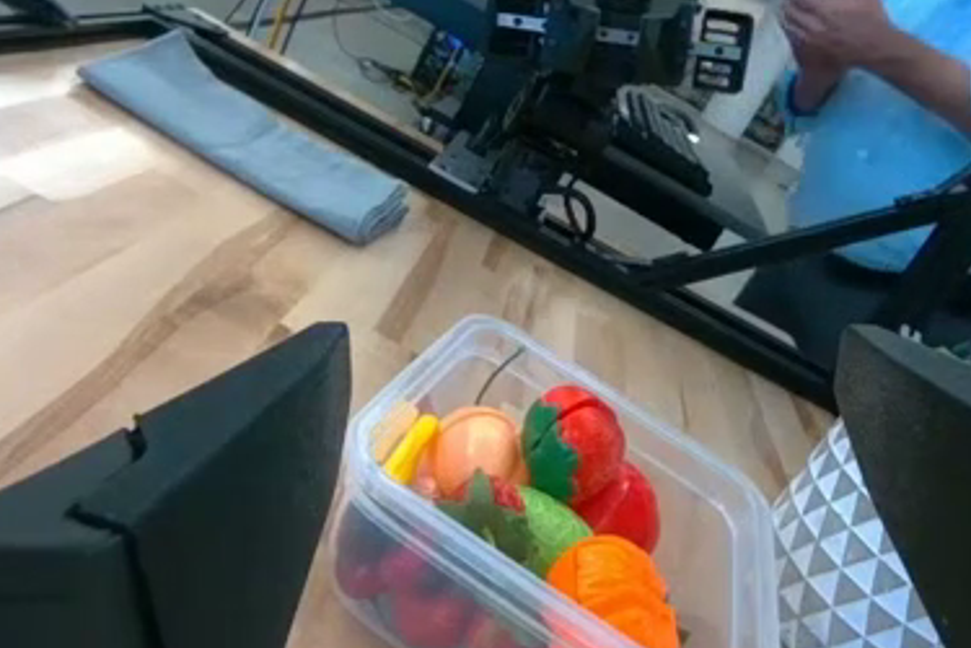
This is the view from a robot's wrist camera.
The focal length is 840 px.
> Determine the left-right offset of the orange pumpkin at (604, 571) from the fingertips. In mm, please.
19 millimetres to the right.
> Please tell me the depth of the orange pumpkin at (604, 571) as seen from the camera. In mm, please.
Approximately 303 millimetres.
> Under 300 millimetres from my fingertips to the produce at (570, 428)? (Y/N)
Y.
> Using the camera on my hand, how far up or down is the orange pumpkin at (604, 571) from where I point? In mm, please.
170 millimetres down.
> Fingertips to the lime-green fruit, what's the distance? In mm, please.
Approximately 238 millimetres.
